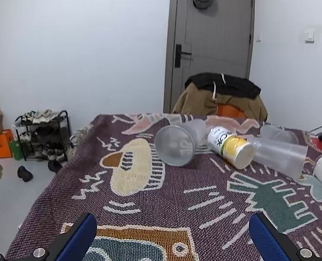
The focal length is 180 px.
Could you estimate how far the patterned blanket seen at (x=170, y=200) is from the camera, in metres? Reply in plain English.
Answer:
The z-distance from the camera to the patterned blanket seen at (x=170, y=200) is 0.281 metres.
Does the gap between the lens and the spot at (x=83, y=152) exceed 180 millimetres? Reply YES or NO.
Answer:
YES
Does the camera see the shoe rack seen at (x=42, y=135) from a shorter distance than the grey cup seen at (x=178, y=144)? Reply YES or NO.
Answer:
NO
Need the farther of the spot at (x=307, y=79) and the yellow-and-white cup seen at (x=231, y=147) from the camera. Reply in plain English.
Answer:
Between the yellow-and-white cup seen at (x=231, y=147) and the spot at (x=307, y=79), the one that lies farther from the camera is the spot at (x=307, y=79).
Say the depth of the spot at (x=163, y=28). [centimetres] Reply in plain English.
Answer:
The spot at (x=163, y=28) lies at roughly 158.6 centimetres from the camera.
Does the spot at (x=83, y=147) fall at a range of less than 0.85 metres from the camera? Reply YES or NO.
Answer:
YES
